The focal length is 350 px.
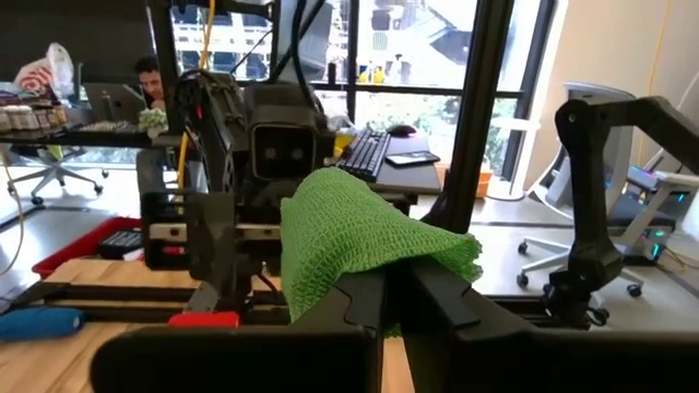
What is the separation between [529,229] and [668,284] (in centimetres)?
83.4

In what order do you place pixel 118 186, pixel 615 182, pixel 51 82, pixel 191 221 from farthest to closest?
pixel 118 186, pixel 51 82, pixel 615 182, pixel 191 221

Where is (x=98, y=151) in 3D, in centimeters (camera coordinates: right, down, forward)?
(-231.4, -44.8, 317.9)

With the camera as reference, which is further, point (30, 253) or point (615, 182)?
point (30, 253)

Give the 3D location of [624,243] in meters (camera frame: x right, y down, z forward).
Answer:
(1.283, 0.206, 1.649)

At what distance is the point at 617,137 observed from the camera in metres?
1.544

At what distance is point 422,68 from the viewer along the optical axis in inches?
126.16

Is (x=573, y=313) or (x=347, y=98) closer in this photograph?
(x=573, y=313)

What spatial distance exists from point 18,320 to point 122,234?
173.7 centimetres

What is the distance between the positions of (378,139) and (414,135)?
0.191 metres

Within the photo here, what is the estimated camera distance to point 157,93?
2057 millimetres

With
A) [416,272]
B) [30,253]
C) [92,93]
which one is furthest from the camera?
[30,253]

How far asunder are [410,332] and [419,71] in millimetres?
3405

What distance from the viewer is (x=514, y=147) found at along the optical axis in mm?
3275

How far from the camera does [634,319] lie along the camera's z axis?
1.759m

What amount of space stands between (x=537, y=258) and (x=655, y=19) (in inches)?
79.72

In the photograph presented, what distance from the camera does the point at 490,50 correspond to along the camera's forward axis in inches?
17.89

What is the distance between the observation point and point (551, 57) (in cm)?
282.3

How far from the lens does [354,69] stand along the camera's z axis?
3.203 metres

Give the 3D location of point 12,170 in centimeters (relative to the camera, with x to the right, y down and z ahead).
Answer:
(-283.4, -24.6, 290.6)

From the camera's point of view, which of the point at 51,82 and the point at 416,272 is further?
the point at 51,82

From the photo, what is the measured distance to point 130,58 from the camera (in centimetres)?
282.0

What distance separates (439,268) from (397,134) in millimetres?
1330
